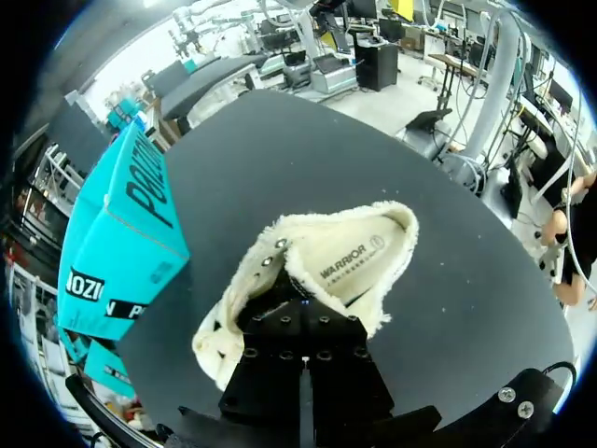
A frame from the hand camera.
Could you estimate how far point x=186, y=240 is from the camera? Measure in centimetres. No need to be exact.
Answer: About 27 centimetres.
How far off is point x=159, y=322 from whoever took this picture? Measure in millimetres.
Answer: 220 millimetres.
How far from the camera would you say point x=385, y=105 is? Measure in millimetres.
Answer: 1480 millimetres or so.
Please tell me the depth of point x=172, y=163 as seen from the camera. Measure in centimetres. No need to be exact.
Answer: 40 centimetres, roughly.
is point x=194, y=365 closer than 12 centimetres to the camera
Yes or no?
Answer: No.
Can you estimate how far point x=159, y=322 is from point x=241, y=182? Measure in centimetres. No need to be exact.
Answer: 27 centimetres or so.
